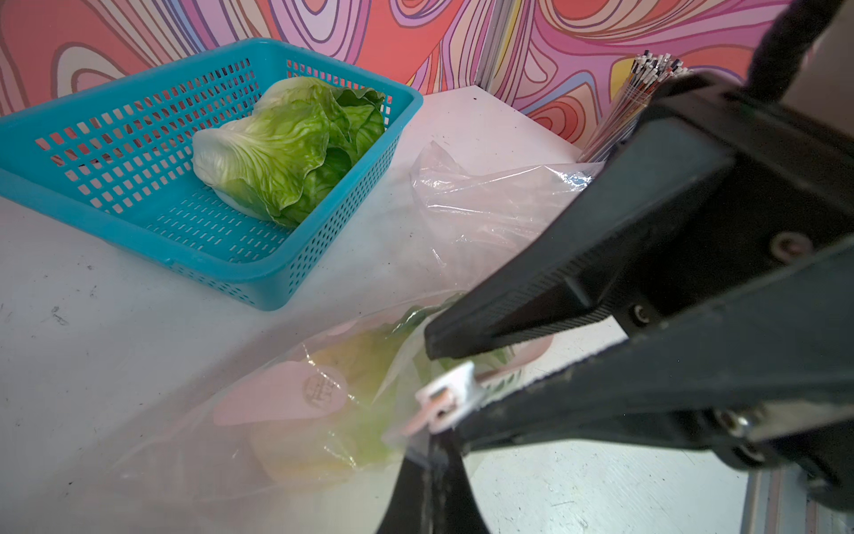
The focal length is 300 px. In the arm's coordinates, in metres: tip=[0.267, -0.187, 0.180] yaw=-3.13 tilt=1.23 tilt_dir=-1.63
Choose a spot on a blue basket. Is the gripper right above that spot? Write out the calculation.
Blue basket: pixel (96, 152)
Where the gripper would land: (383, 506)
Gap right in the picture ≈ -0.300 m
Gap up in the picture ≈ 0.235 m
Picture right, in the arm's axes = (cos(yaw), sin(yaw)) = (cos(-3.13), sin(-3.13)) = (-1.000, -0.012)
Picture up, in the arm's axes = (-sin(yaw), cos(yaw)) = (0.012, -1.000)
Move = gap right · picture right + gap up · picture up = -0.300 · (-1.000, -0.012) + 0.235 · (0.012, -1.000) = (0.303, -0.231) m
Goal = tip + move = (0.267, -0.187) + (0.303, -0.231) = (0.570, -0.418) m
Distance to move = √(0.303² + (-0.231)²) = 0.381 m
Lined up (within 0.02 m)? 0.381 ≥ 0.02, so no
